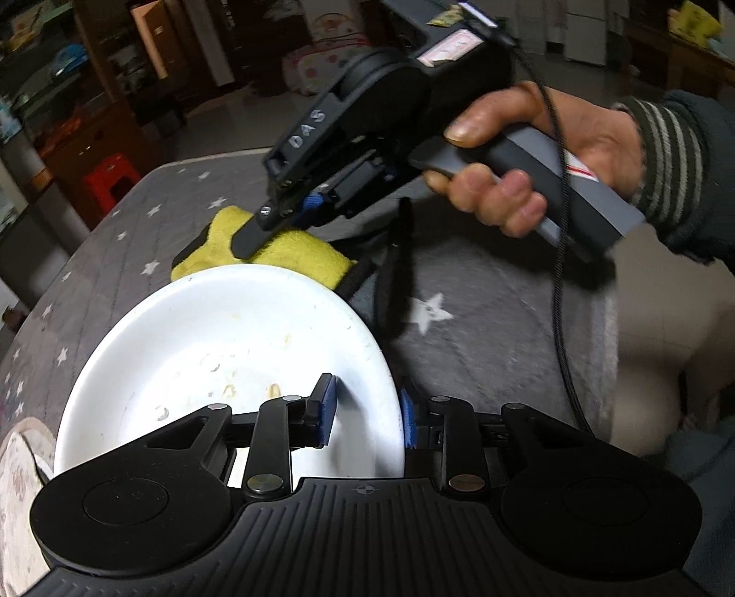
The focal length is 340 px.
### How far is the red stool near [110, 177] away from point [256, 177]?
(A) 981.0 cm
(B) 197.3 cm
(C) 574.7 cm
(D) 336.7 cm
B

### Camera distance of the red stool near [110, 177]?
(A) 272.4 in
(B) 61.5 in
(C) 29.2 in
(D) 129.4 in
B

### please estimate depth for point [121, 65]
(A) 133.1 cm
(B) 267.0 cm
B

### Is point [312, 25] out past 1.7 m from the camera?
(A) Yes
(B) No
A

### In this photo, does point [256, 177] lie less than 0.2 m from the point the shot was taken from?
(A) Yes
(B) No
B

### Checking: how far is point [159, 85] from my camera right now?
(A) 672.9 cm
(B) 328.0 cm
B

